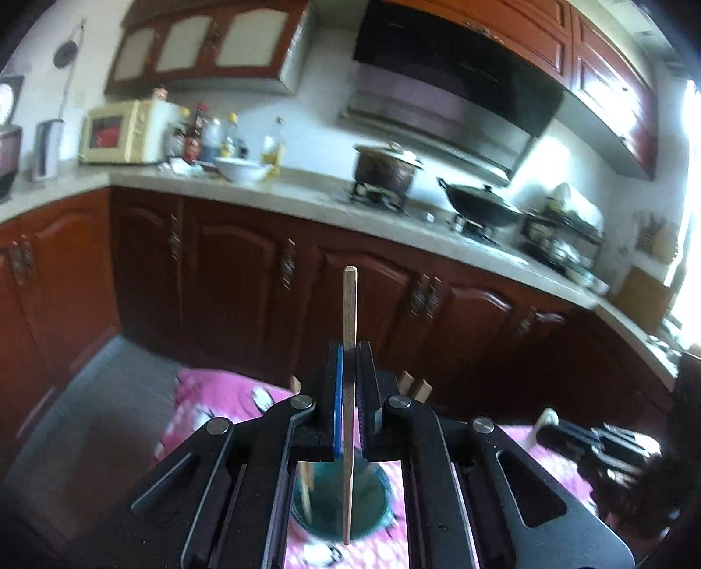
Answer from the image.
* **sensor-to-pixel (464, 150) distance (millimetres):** 1054
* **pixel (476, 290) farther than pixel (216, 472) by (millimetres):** 732
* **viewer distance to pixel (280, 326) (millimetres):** 865
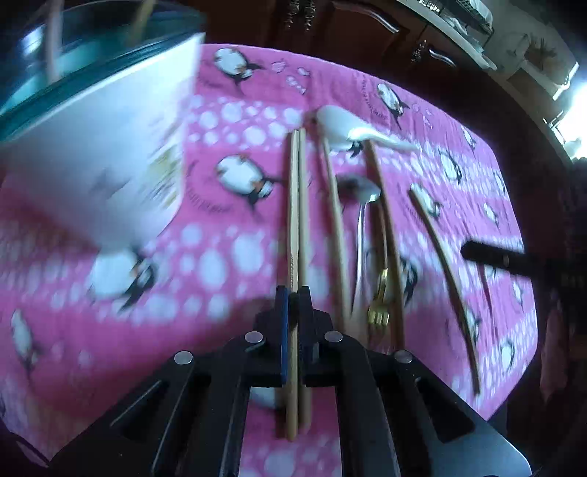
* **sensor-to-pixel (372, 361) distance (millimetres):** 70
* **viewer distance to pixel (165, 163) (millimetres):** 90
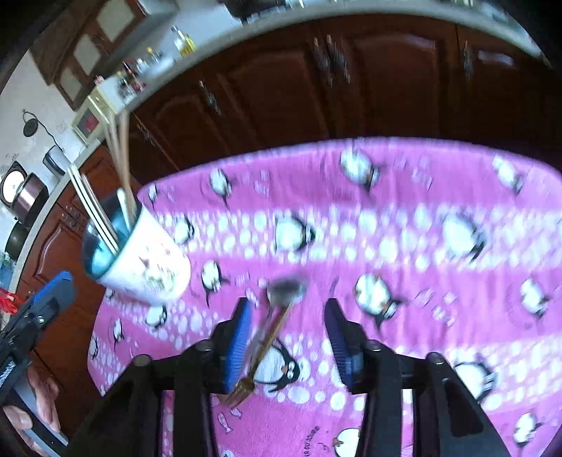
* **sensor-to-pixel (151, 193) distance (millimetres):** 380
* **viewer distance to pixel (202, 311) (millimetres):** 242
